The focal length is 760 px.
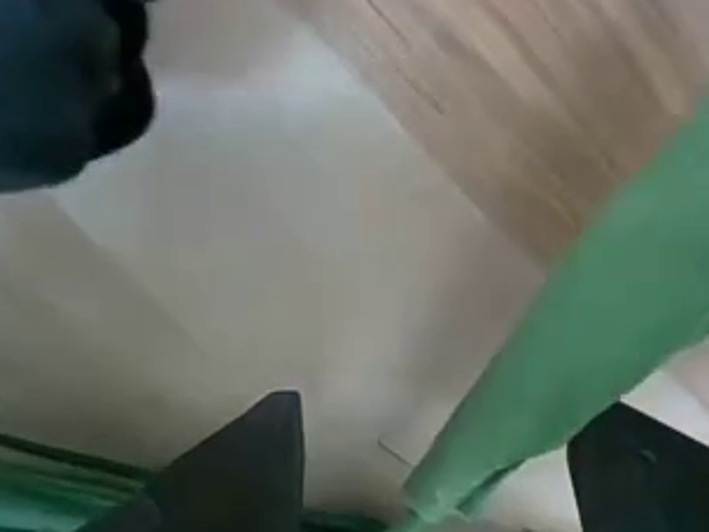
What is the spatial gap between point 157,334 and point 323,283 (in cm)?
2.9

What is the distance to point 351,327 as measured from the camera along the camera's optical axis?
11.9 centimetres

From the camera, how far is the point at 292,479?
0.302ft

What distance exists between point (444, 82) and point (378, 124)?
0.01 metres

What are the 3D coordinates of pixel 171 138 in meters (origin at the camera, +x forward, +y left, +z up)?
(0.112, 0.027, 0.019)

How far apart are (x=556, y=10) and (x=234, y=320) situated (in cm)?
6.6

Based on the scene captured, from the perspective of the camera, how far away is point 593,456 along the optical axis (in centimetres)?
9.4

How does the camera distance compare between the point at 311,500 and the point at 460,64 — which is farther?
the point at 311,500

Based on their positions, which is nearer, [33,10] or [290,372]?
[33,10]

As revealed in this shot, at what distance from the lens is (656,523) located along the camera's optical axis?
7.8 cm

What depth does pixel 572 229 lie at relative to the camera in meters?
0.11

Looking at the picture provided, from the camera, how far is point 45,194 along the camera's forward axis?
0.381 feet

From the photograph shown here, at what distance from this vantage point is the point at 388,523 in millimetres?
128

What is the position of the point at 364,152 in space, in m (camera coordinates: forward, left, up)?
(0.111, -0.002, 0.016)

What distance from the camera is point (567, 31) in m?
0.10

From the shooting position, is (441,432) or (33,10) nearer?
(33,10)

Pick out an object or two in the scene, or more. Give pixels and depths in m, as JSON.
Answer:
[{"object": "green stem", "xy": [418, 500], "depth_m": 0.116}]

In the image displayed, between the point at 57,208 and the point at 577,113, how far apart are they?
3.10 inches
